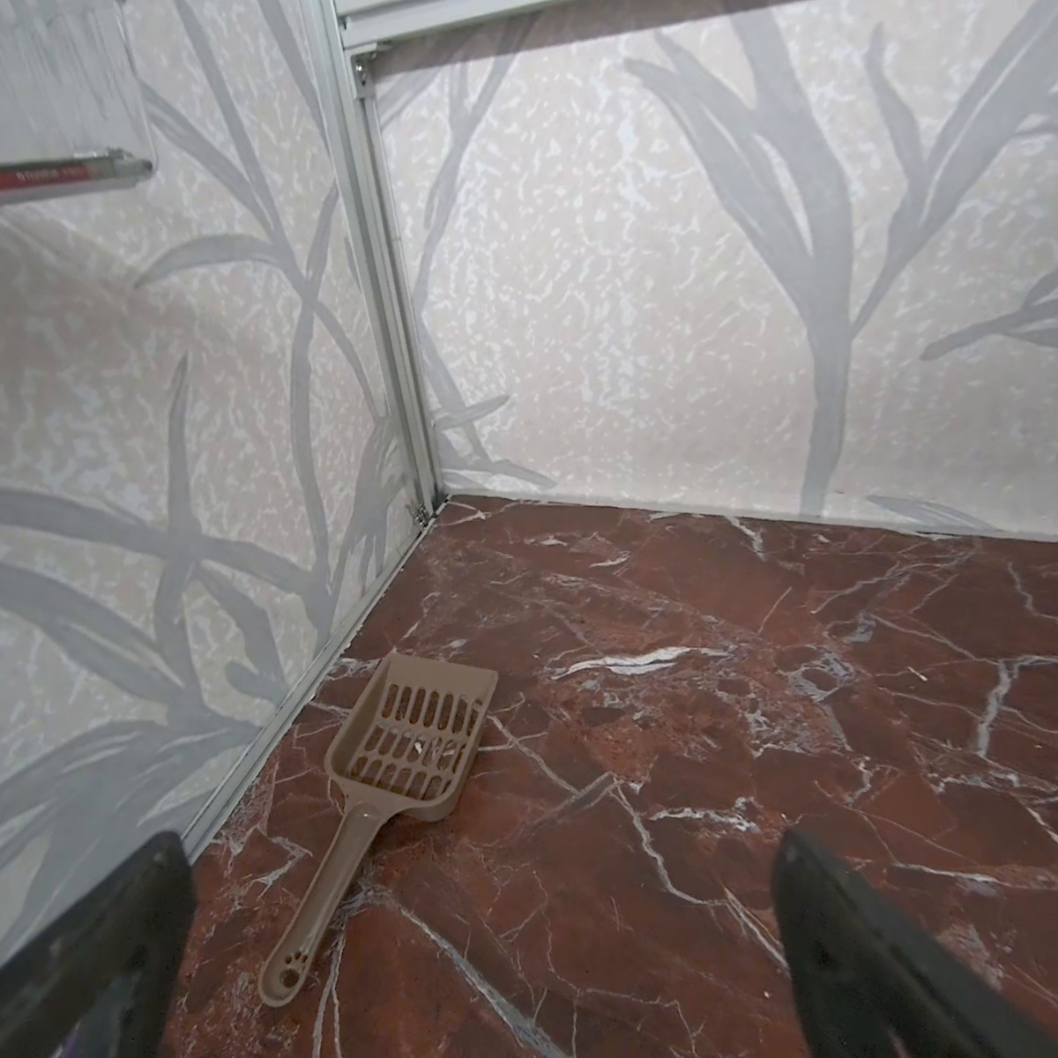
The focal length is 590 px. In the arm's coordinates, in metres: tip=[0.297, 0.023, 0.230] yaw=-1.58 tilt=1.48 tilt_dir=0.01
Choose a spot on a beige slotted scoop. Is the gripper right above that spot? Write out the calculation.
Beige slotted scoop: pixel (407, 743)
Where the gripper would land: below the picture
Offset right in the picture ≈ -0.071 m
Offset up in the picture ≈ 0.209 m
Picture right, in the arm's axes = (cos(yaw), sin(yaw)) = (cos(-1.58), sin(-1.58)) = (-0.009, -1.000)
Picture up, in the arm's axes = (-sin(yaw), cos(yaw)) = (1.000, -0.009)
Move = offset right × picture right + offset up × picture up = -0.071 × (-0.009, -1.000) + 0.209 × (1.000, -0.009) = (0.210, 0.069) m
Target = tip + move = (0.297, 0.023) + (0.210, 0.069) = (0.507, 0.092) m
Length of the move = √(0.210² + 0.069²) = 0.221 m
Lined up (within 0.02 m)? 0.221 ≥ 0.02, so no
